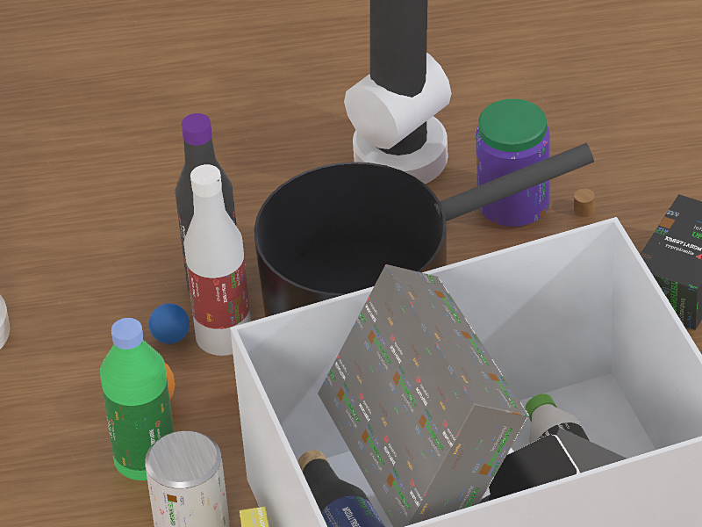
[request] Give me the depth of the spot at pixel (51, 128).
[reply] around 3.35 m
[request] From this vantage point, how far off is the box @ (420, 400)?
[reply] around 2.69 m
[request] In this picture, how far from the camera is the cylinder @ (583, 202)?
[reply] around 3.19 m
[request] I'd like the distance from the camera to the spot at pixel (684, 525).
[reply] around 2.75 m
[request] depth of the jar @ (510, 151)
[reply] around 3.12 m
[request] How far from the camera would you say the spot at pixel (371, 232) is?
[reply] around 3.18 m
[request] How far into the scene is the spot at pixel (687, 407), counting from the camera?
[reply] around 2.82 m
